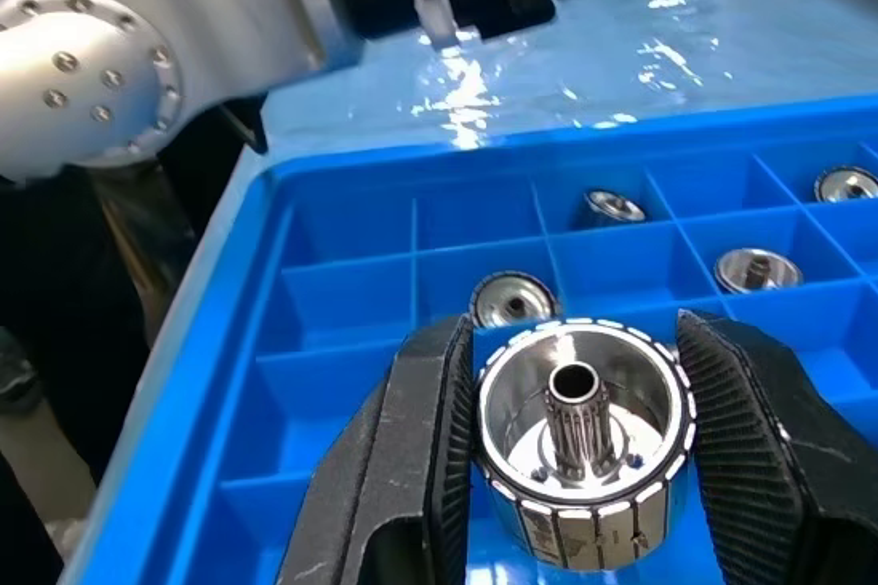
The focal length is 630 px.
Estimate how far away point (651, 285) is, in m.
0.254
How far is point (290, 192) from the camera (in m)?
0.259
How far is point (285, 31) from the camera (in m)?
0.189
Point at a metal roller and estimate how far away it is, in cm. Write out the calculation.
Location: (587, 409)
Edge pixels: (586, 318), (586, 569)
Span in the image = 569 - 318 = 251 px
Actual span ≈ 3.8 cm
Distance = focal length × actual span / span in the image = 630 × 3.8 / 251 = 9.5 cm
